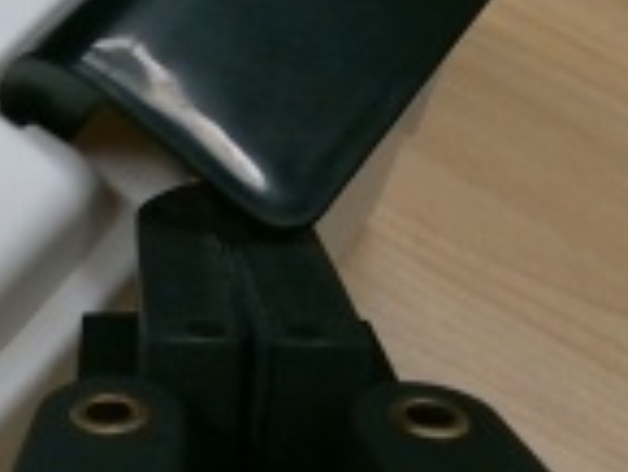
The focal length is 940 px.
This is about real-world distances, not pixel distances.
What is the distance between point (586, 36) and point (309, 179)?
0.240 metres

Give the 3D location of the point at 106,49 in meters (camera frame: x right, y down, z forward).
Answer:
(-0.020, -0.018, 0.089)

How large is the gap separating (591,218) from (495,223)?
26 mm

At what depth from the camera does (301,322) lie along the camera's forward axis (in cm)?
8.0

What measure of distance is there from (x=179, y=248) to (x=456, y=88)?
0.216 metres

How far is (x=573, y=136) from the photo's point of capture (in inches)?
11.42

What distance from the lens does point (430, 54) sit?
98mm

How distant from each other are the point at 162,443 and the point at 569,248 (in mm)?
218

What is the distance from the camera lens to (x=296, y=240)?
0.093 m

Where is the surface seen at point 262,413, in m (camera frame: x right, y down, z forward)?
(-0.005, 0.015, 0.079)

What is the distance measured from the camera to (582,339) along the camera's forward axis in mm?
257

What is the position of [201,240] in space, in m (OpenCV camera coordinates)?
(-0.011, 0.000, 0.092)

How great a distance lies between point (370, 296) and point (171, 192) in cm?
16.0

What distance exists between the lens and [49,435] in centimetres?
6.7

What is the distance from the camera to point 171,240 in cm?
9.1

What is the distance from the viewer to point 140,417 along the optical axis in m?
0.070

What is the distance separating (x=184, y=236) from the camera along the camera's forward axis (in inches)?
3.64
